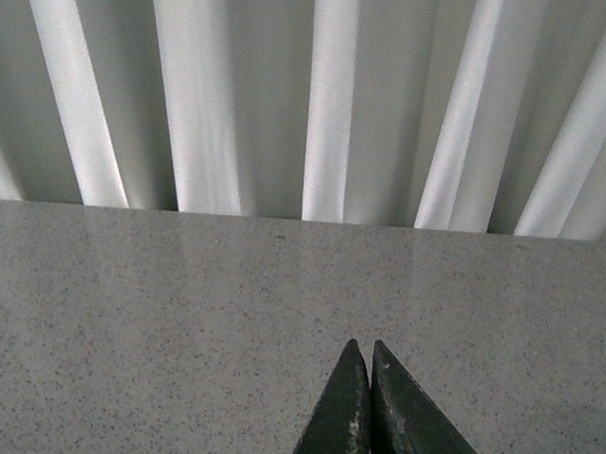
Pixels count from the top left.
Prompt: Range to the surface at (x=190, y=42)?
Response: Roughly 0.523 m from the viewpoint.

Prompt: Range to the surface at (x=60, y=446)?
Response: Roughly 0.362 m from the viewpoint.

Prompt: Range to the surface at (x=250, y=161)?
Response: Roughly 0.615 m from the viewpoint.

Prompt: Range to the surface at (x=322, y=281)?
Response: Roughly 0.535 m from the viewpoint.

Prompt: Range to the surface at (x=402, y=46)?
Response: Roughly 0.538 m from the viewpoint.

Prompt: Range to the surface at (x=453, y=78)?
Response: Roughly 0.541 m from the viewpoint.

